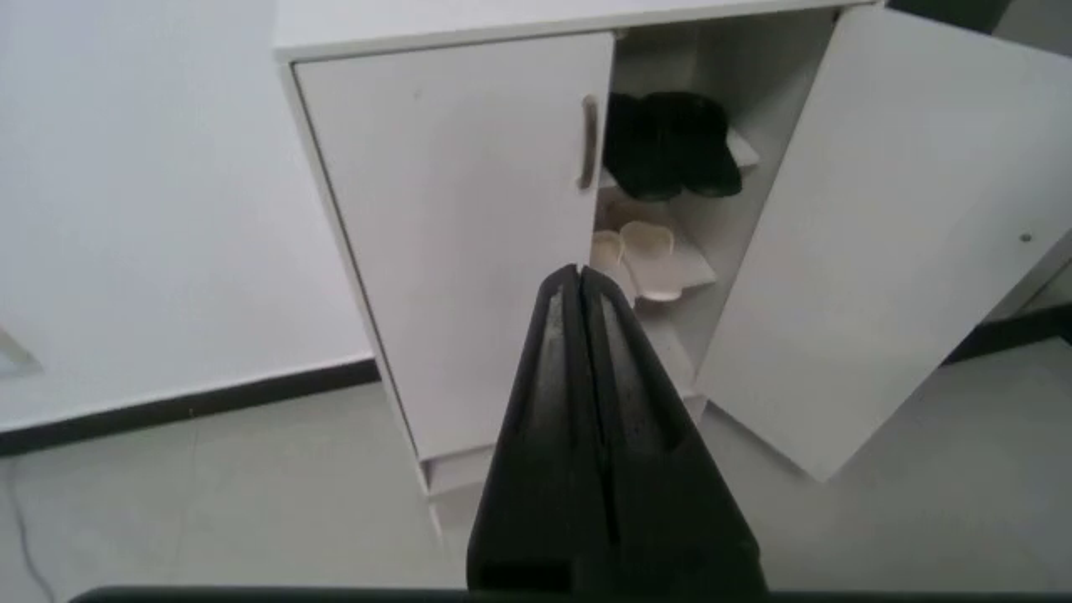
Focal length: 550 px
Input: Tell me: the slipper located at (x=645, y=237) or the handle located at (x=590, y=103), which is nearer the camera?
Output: the handle
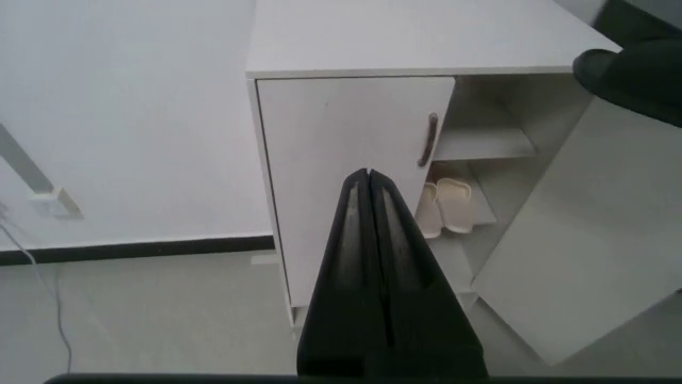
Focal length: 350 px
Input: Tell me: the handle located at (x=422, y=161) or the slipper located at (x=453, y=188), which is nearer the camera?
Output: the handle
